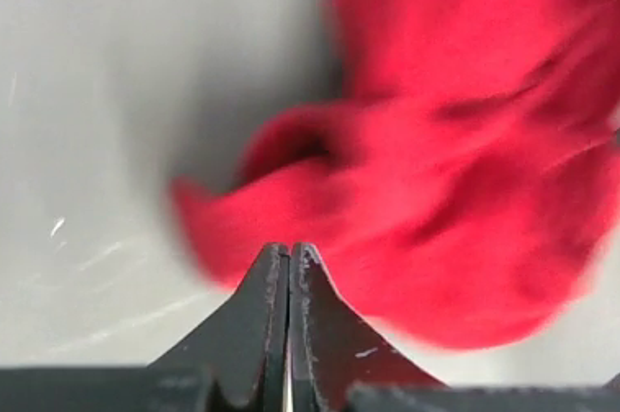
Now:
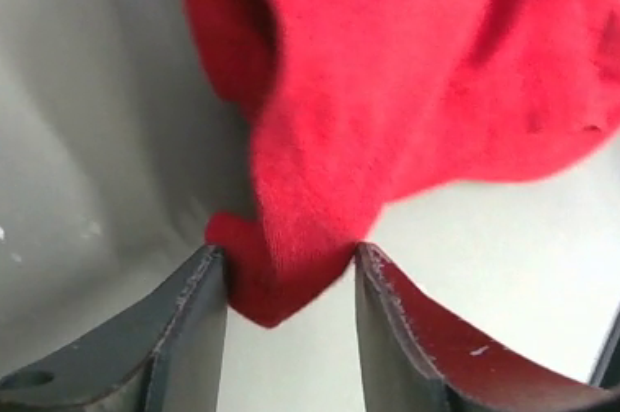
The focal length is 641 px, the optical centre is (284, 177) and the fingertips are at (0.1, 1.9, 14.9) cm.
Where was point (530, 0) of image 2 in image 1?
[471, 216]
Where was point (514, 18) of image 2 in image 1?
[456, 230]
